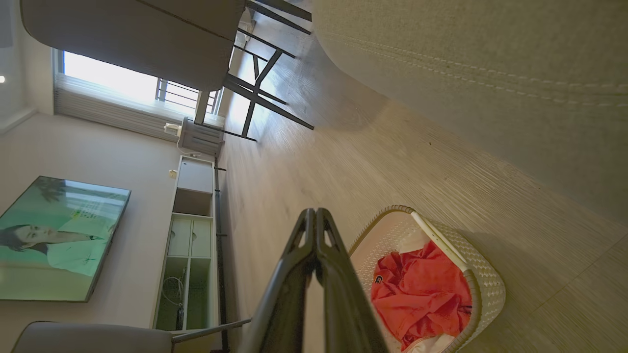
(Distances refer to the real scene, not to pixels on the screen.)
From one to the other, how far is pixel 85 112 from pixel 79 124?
19.0 cm

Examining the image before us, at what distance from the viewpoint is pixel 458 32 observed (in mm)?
175

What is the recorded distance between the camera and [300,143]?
1214 mm

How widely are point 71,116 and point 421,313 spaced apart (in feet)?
15.04

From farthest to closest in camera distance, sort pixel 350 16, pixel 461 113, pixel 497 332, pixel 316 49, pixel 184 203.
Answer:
pixel 184 203
pixel 316 49
pixel 497 332
pixel 350 16
pixel 461 113

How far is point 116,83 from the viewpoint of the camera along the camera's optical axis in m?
3.33

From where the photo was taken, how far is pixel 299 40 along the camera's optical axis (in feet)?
4.88

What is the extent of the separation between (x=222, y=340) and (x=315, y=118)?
1.72 metres

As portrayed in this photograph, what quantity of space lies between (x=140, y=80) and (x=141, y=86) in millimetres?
88

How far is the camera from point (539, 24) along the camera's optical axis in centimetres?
13.4

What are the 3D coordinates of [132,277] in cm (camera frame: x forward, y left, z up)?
(190.8, 145.0, -81.8)

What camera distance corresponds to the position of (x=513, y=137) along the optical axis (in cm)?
18.5

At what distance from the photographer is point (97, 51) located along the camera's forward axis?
0.69m

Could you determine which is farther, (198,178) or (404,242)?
(198,178)

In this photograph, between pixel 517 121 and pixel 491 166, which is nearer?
pixel 517 121

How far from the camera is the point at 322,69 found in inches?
44.70

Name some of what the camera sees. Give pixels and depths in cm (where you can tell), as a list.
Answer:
- white shelf cabinet [188,236]: 192.8 cm
- wall-mounted screen [59,236]
- bright window [113,83]

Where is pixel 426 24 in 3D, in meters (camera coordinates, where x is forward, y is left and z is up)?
(0.197, -0.093, 0.125)
